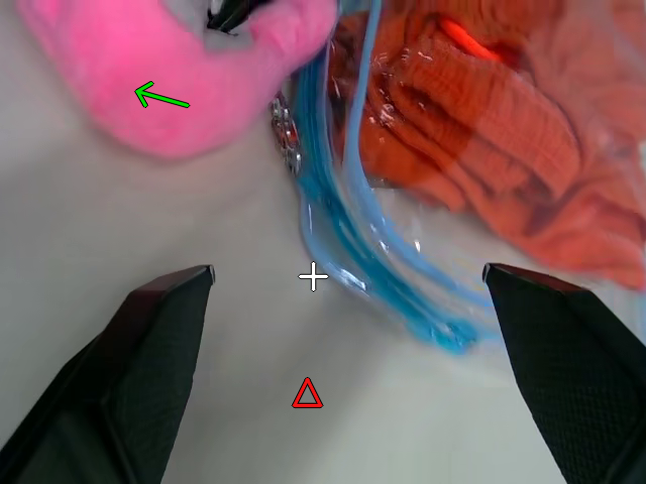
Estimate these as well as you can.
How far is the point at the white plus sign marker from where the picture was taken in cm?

Around 14.1 centimetres.

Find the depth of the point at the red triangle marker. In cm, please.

12.6 centimetres or so.

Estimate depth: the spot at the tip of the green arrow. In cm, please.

Depth: 10.8 centimetres.

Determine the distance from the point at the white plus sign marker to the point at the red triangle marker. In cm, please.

Around 3.9 centimetres, point to point.

